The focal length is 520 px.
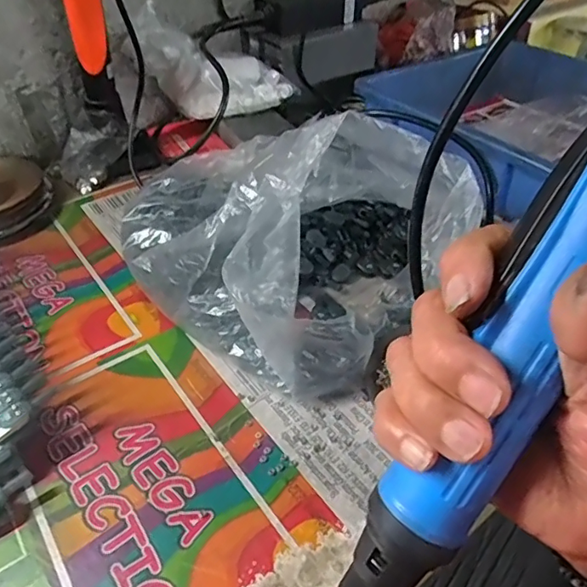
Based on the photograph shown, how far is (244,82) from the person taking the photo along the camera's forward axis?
0.626m

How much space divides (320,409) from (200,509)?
0.327ft

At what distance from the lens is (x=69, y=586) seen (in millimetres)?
269

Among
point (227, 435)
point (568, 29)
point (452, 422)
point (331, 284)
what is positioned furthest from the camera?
point (568, 29)

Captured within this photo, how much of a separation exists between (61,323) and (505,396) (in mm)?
359

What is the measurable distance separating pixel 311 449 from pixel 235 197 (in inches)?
7.24

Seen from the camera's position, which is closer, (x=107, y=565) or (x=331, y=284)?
(x=107, y=565)

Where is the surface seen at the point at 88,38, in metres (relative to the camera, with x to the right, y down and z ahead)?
(-0.203, -0.252, 0.520)

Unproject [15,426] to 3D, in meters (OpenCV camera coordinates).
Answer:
(-0.162, 0.078, 0.307)

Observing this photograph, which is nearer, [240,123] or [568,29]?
[240,123]

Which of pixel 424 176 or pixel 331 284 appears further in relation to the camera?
pixel 331 284

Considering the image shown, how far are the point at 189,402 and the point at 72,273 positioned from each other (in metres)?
0.186

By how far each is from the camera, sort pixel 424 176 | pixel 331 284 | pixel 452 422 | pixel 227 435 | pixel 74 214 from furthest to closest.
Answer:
pixel 74 214 → pixel 331 284 → pixel 227 435 → pixel 424 176 → pixel 452 422

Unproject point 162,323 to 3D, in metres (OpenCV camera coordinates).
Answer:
(-0.103, 0.024, 0.413)

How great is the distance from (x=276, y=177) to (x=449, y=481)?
242 mm

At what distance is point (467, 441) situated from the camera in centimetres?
15.6

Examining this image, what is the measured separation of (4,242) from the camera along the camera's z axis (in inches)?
19.60

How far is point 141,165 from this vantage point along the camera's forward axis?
0.606 meters

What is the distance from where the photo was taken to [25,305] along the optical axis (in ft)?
1.414

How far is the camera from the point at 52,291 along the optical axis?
1.460 ft

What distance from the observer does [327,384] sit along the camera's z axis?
35.1 cm

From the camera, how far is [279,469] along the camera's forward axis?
320 millimetres
